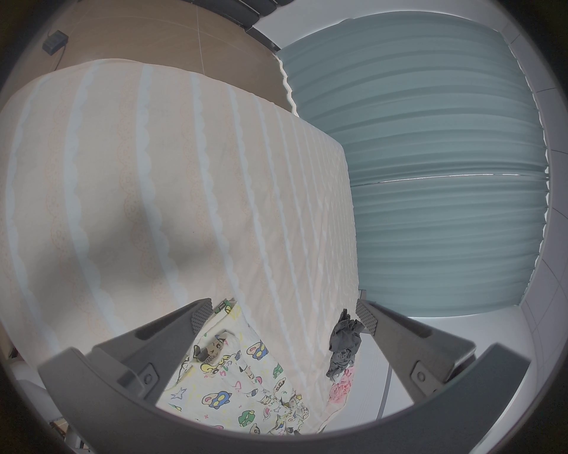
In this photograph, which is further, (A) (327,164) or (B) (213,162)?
(A) (327,164)

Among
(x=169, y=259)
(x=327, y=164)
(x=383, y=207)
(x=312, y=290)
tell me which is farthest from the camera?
(x=383, y=207)

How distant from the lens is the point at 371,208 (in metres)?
1.331

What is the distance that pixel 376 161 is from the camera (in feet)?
3.815

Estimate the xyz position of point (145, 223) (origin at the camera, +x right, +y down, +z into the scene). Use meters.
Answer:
(-0.139, -0.004, 0.121)

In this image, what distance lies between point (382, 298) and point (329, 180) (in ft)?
5.896

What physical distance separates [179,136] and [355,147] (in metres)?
1.454

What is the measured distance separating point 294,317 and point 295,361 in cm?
14.9

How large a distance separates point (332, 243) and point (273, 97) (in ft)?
4.407

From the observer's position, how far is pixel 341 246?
75.8cm

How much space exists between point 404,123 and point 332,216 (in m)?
1.170

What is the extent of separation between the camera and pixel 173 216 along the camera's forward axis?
0.149 metres

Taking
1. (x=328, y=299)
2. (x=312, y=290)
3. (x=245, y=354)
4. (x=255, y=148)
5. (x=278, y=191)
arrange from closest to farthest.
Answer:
(x=245, y=354)
(x=255, y=148)
(x=278, y=191)
(x=312, y=290)
(x=328, y=299)

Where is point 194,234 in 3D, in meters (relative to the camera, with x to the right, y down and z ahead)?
(-0.107, 0.009, 0.169)

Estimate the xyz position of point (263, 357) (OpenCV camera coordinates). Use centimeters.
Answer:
(-3.6, 23.6, 22.6)

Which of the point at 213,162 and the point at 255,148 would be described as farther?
the point at 255,148

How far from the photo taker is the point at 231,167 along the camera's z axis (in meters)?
0.222

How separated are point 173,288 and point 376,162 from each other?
5.023 feet

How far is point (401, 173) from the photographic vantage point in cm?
108.0

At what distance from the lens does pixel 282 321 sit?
0.999ft

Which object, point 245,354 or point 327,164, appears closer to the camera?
point 245,354

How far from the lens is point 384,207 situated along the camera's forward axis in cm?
126.6

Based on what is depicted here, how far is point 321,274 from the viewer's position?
49.8cm
